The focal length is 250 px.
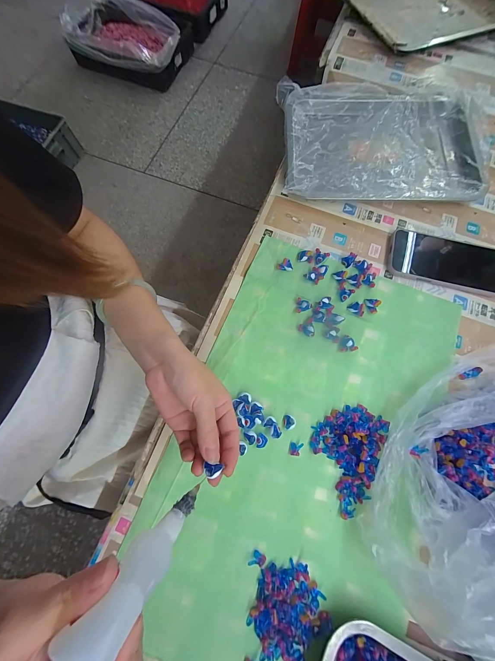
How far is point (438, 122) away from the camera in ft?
1.363

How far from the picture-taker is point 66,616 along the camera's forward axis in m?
0.135

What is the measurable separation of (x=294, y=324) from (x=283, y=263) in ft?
0.289

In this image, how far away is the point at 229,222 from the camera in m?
1.261

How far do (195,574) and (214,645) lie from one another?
0.211ft

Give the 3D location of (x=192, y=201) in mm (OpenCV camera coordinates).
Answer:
(-296, -690, 1324)

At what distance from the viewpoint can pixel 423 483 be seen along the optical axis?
26.3 centimetres

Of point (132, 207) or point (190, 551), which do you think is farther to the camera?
point (132, 207)

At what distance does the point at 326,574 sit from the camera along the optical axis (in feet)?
0.912

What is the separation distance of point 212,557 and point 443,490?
25.3 centimetres

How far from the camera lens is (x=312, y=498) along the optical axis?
0.964ft

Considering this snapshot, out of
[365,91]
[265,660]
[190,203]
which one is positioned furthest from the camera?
[190,203]

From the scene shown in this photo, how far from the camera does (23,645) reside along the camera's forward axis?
0.131 meters

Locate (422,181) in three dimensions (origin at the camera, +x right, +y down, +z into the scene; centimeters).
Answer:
(27.5, -23.5, 38.4)

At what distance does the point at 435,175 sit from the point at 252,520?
557mm

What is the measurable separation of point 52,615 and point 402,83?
2.472ft

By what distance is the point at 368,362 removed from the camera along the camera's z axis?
333 millimetres

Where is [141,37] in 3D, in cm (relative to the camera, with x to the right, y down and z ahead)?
(-78.8, -217.2, 181.3)

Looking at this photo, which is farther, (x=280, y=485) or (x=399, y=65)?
(x=399, y=65)

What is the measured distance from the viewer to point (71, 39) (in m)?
1.676

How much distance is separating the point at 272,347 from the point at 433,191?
1.129 feet

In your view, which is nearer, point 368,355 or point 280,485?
point 280,485

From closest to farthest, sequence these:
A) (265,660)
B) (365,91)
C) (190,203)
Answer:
1. (265,660)
2. (365,91)
3. (190,203)
